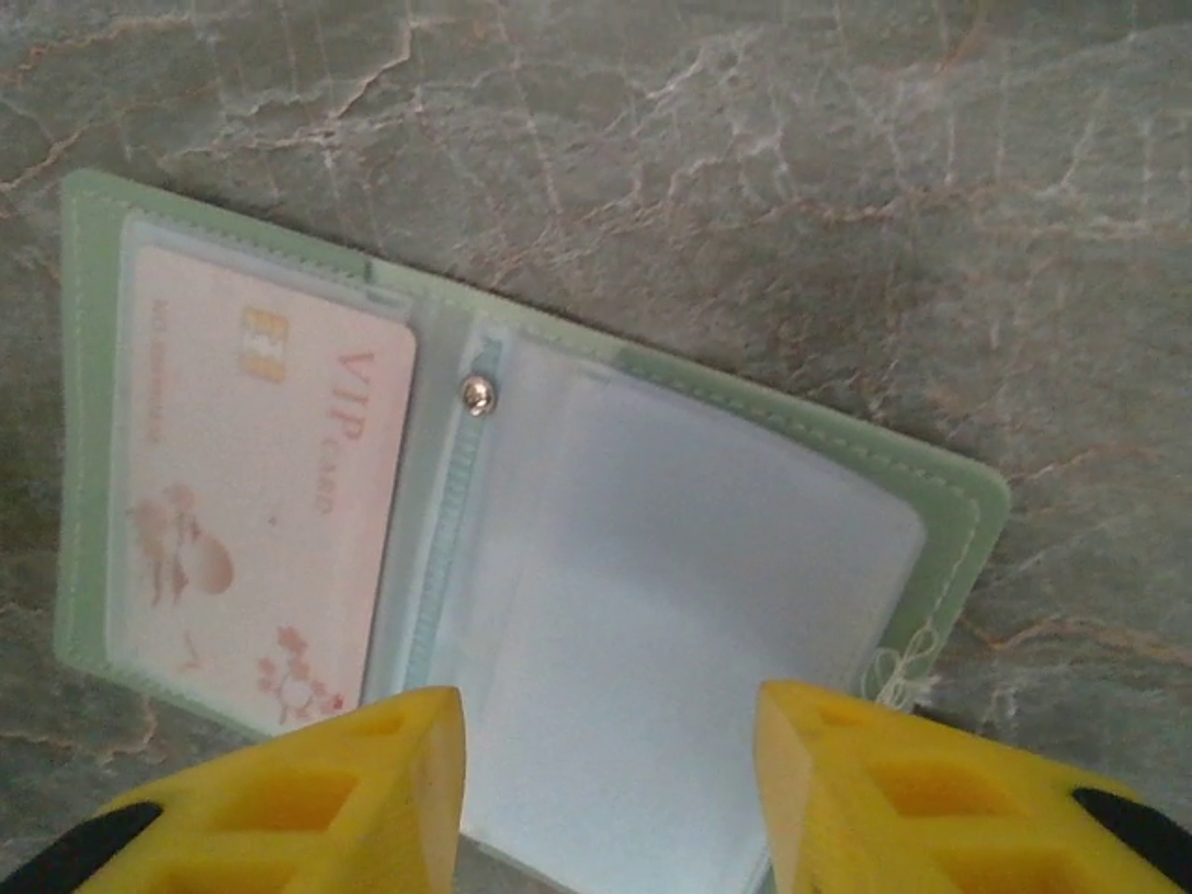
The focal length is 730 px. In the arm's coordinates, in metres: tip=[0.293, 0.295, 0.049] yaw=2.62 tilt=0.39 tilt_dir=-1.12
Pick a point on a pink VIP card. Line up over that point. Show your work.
Pink VIP card: pixel (267, 395)
Going straight down, the gripper lands at: (664, 611)
Gap right in the image ≈ -0.075 m
Gap up in the image ≈ 0.033 m
Image right, in the arm's axes = (cos(yaw), sin(yaw)) = (cos(2.62), sin(2.62)) = (-0.867, 0.498)
Image up, in the arm's axes = (-sin(yaw), cos(yaw)) = (-0.498, -0.867)
Move = gap right · image right + gap up · image up = -0.075 · (-0.867, 0.498) + 0.033 · (-0.498, -0.867) = (0.049, -0.066) m
Goal = tip + move = (0.293, 0.295) + (0.049, -0.066) = (0.342, 0.229) m
Length of the move = √(0.049² + (-0.066)²) = 0.082 m
Already lined up (within 0.02 m)? 0.082 ≥ 0.02, so no
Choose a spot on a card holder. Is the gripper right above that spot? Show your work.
Card holder: pixel (647, 535)
Going straight down, the gripper lands at: (664, 611)
Gap right in the image ≈ -0.003 m
Gap up in the image ≈ 0.013 m
Image right, in the arm's axes = (cos(yaw), sin(yaw)) = (cos(2.62), sin(2.62)) = (-0.867, 0.498)
Image up, in the arm's axes = (-sin(yaw), cos(yaw)) = (-0.498, -0.867)
Move = gap right · image right + gap up · image up = -0.003 · (-0.867, 0.498) + 0.013 · (-0.498, -0.867) = (-0.004, -0.013) m
Goal = tip + move = (0.293, 0.295) + (-0.004, -0.013) = (0.289, 0.282) m
Length of the move = √((-0.004)² + (-0.013)²) = 0.014 m
Lined up (within 0.02 m)? 0.014 < 0.02, so yes
